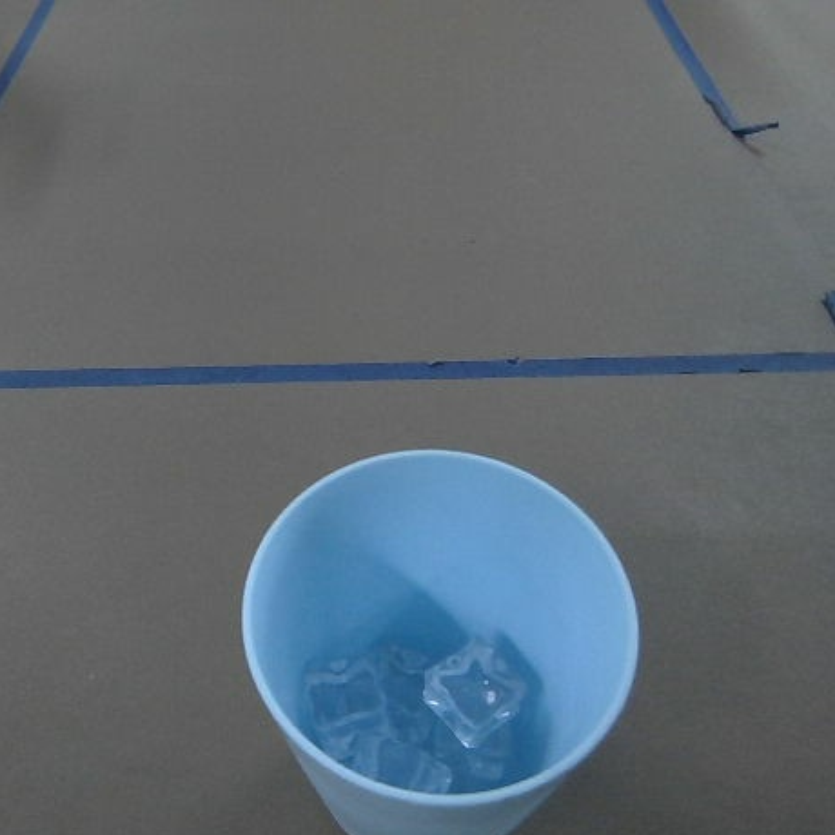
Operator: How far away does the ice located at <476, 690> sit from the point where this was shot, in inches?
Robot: 8.4in
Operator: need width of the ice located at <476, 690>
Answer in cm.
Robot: 2.2cm
